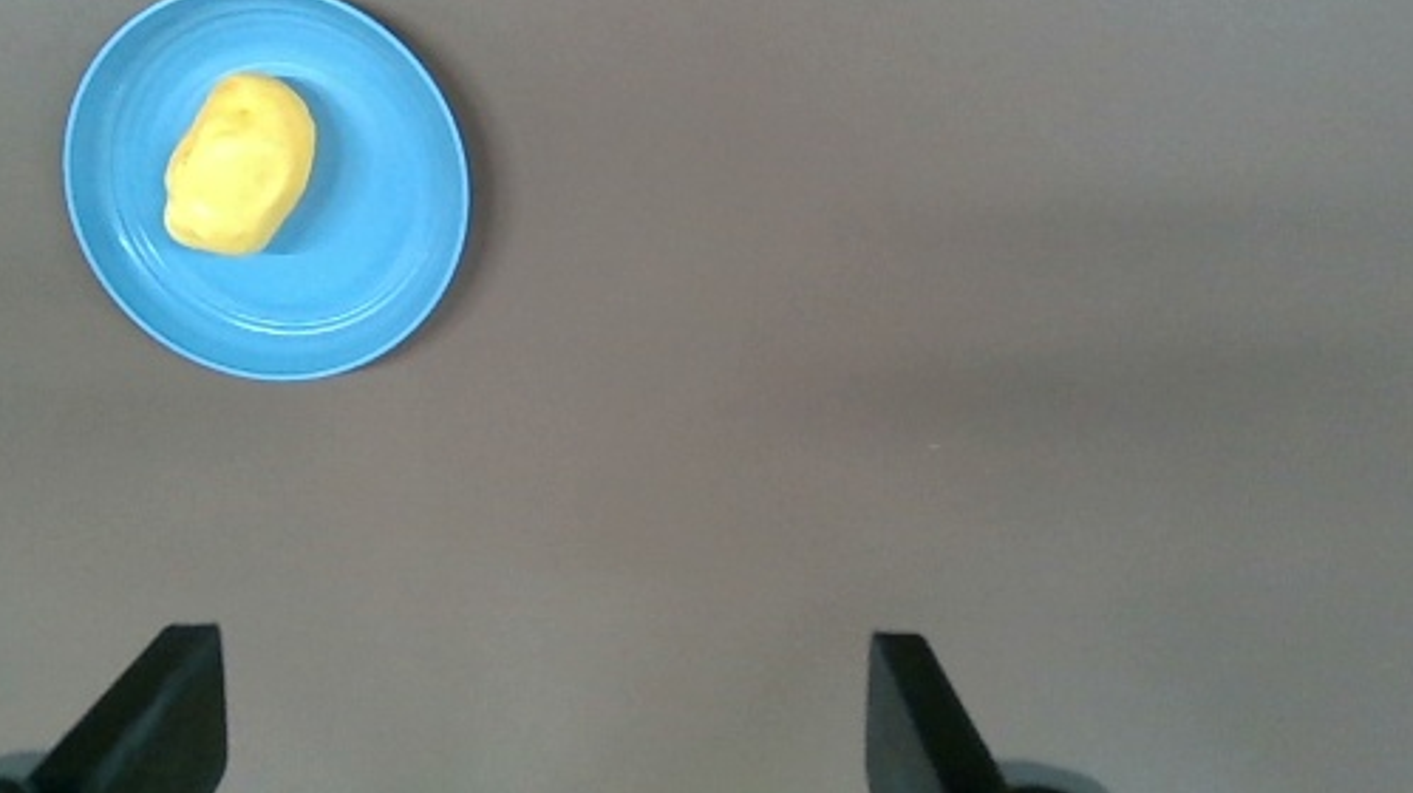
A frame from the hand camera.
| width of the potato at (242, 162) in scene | 5.7 centimetres |
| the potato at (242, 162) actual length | 8.8 centimetres |
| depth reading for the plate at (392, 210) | 54.7 centimetres |
